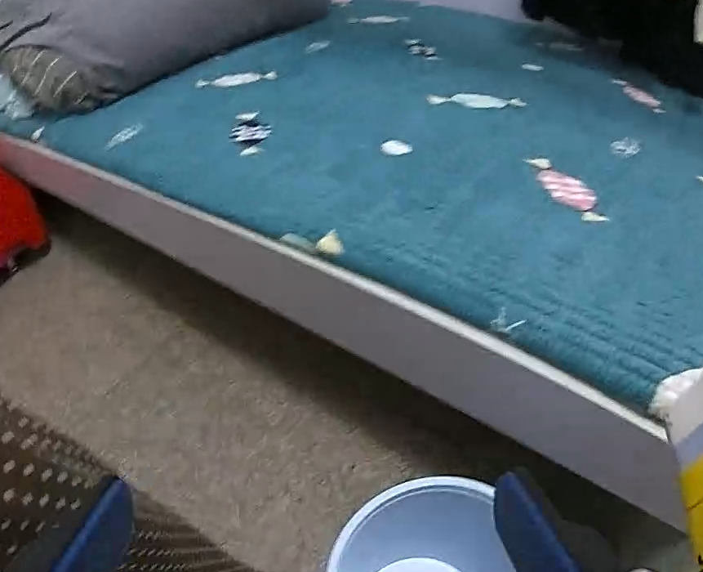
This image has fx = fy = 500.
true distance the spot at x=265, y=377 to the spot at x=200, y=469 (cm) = 22.2
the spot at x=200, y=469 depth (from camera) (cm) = 81.1
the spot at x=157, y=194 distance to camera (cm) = 71.9
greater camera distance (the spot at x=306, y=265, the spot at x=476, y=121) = spot at x=476, y=121
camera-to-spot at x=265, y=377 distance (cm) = 95.1
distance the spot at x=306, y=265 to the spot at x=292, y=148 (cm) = 24.1
